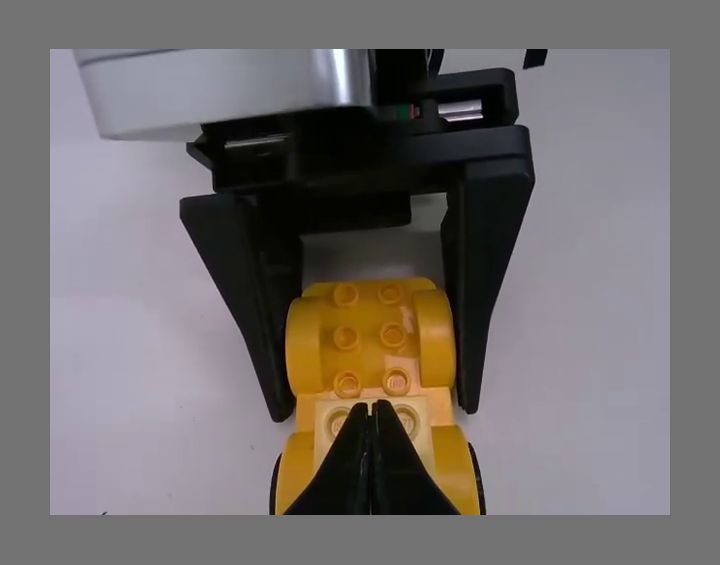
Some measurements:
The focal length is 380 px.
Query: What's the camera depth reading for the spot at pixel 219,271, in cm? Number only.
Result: 11.7
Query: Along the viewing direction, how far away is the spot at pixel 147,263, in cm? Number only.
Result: 17.7
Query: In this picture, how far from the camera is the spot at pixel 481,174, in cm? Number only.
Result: 10.3
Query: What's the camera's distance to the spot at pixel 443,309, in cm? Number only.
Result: 12.6
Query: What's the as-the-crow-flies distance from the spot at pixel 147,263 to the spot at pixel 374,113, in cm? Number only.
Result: 13.3
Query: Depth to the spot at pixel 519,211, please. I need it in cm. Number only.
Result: 10.6
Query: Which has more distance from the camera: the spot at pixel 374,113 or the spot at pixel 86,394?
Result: spot at pixel 86,394
